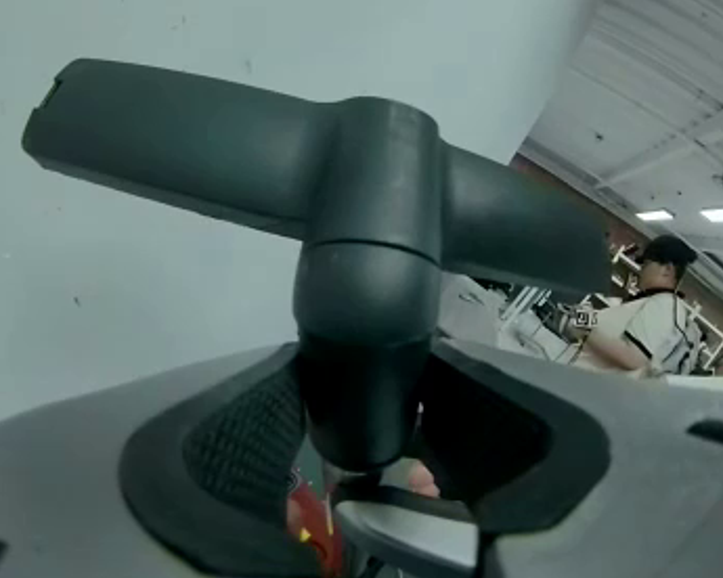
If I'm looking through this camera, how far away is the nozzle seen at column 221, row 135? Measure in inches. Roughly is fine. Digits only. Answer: 3
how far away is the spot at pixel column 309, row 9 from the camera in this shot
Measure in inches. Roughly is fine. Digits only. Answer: 7
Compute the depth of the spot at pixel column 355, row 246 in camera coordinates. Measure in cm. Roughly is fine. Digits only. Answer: 8
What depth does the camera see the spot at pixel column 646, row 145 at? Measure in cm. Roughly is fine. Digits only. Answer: 256
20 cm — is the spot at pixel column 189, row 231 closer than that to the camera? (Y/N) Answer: N.
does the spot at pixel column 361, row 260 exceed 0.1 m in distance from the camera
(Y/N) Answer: N.
